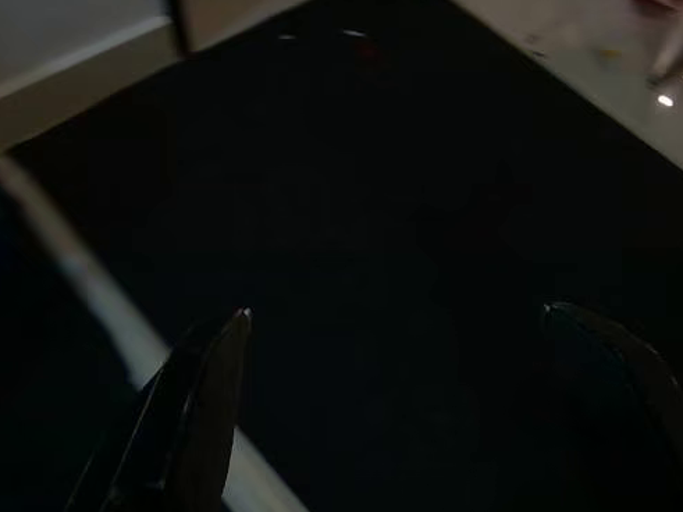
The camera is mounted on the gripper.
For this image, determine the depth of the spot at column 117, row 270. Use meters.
0.823 m

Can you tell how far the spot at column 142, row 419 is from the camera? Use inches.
3.1 in

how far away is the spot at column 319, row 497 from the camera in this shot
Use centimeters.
68.5 cm

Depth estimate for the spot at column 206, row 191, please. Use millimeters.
890 mm

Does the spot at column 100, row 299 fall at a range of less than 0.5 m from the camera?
no

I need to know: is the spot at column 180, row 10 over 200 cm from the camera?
no

